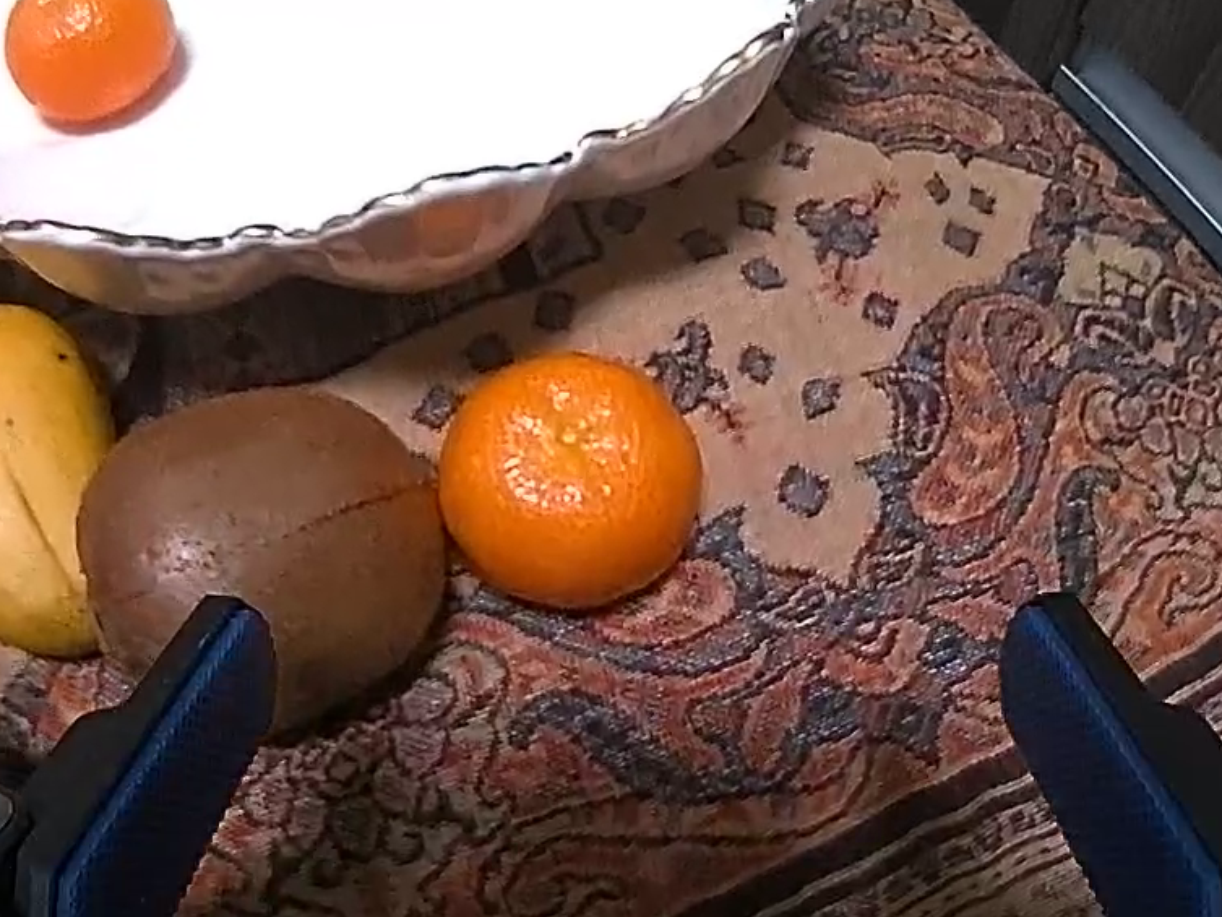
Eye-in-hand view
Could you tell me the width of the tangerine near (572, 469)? 4.4 centimeters
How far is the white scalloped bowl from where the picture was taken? 25.7 centimeters
